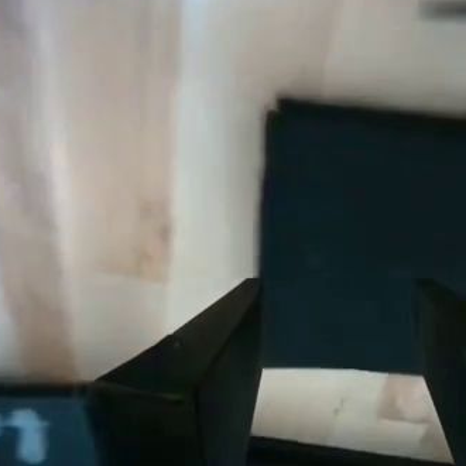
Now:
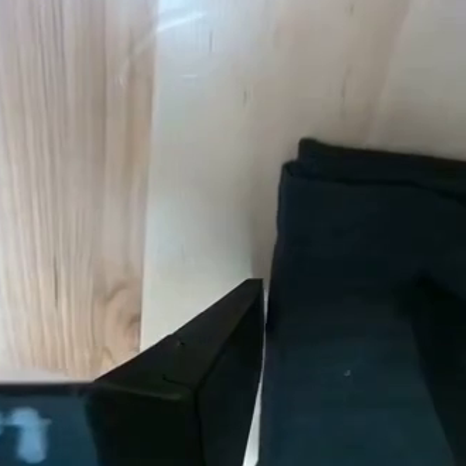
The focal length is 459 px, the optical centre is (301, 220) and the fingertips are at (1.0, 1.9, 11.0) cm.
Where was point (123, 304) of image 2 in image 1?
[158, 220]
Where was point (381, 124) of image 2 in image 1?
[329, 88]
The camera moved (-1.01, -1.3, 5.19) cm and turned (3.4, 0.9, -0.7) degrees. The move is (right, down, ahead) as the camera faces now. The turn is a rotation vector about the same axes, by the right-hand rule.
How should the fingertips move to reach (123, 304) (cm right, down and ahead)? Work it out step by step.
Match in image 1: (158, 220)
Lens distortion: small
With the camera's turn undone = (158, 220) rotated by (-3.4, -0.9, 0.7) degrees = (150, 246)
Shift in y = 246 − 304 = -58 px
Pixels from centre = 246 − 220 = 26 px
Depth = (focal length × move down − pixels from centre × move ahead) / shift = (459 × (-1.3) − 26 × 5.19) / (-58) = (-596.7 − 134.94) / (-58) = -731.64 / (-58) = 12.6 cm
Right of the camera = (x − centre x) × depth / focal length = (123 − 301) × 12.6 / 459 = -4.9 cm
Down from the camera = (y − centre y) × depth / focal length = (304 − 220) × 12.6 / 459 = 2.3 cm
From the fingertips = (right, down, depth) − fingertips = (-4.9, 2.3, 12.6) − (1.0, 1.9, 11.0) = (-5.9, 0.4, 1.6) cm
Is that point where the fingertips would close? no
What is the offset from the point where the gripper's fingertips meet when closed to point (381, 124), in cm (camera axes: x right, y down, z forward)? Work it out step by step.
Match in image 1: (329, 88)
Lens distortion: small
With the camera's turn undone = (329, 88) rotated by (-3.4, -0.9, 0.7) degrees = (323, 117)
Shift in x = 323 − 381 = -58 px
Pixels from centre = 323 − 301 = 22 px
Depth = (focal length × move right − pixels from centre × move ahead) / shift = (459 × (-1.01) − 22 × 5.19) / (-58) = (-463.59 − 114.18) / (-58) = -577.77 / (-58) = 10.0 cm
Right of the camera = (x − centre x) × depth / focal length = (381 − 301) × 10.0 / 459 = 1.7 cm
Down from the camera = (y − centre y) × depth / focal length = (124 − 220) × 10.0 / 459 = -2.1 cm
From the fingertips = (right, down, depth) − fingertips = (1.7, -2.1, 10.0) − (1.0, 1.9, 11.0) = (0.7, -4.0, -1.0) cm
Is that point where the fingertips would close? no
